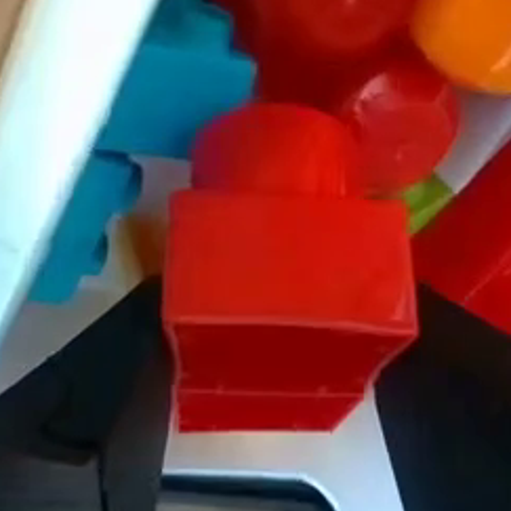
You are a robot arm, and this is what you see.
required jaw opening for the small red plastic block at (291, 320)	1.1 inches
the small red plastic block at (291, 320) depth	3.1 inches
